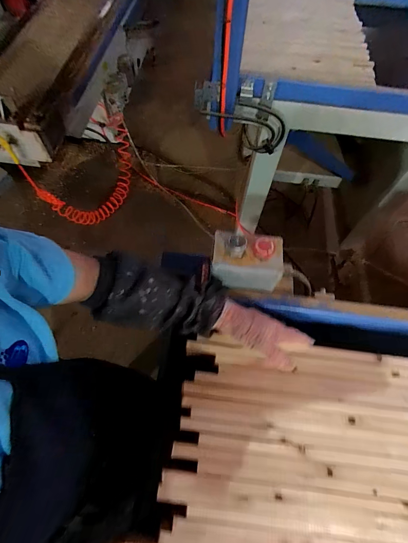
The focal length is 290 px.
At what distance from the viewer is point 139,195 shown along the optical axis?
1.85 metres

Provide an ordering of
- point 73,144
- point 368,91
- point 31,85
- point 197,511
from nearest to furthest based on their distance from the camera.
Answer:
point 197,511 < point 368,91 < point 31,85 < point 73,144

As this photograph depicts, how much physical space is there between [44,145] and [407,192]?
1528mm

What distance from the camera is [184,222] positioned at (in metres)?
1.84

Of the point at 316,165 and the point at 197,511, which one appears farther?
the point at 316,165

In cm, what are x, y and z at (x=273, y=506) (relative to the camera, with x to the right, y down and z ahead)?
(9.9, 33.9, 41.1)

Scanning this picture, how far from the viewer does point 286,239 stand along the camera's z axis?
6.235ft

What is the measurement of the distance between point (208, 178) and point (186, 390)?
1.87 meters

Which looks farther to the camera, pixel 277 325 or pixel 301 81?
pixel 301 81

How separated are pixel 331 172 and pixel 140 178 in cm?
114.4

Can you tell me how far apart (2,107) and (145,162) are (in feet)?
3.21

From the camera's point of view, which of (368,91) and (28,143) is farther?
(28,143)

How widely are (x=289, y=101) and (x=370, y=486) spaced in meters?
1.02

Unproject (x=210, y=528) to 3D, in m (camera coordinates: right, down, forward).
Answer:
(0.009, 0.358, 0.398)

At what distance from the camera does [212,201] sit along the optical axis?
6.404 ft

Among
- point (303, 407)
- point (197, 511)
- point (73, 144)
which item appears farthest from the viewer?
point (73, 144)

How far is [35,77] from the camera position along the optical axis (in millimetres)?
1343

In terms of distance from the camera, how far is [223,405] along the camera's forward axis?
47.2 centimetres

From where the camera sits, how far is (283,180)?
1.64 meters

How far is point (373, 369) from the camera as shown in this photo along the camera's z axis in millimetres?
509

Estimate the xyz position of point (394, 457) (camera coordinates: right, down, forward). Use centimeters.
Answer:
(29.8, 29.1, 44.6)

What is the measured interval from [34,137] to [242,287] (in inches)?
43.38

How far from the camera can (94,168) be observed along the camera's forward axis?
1.86m
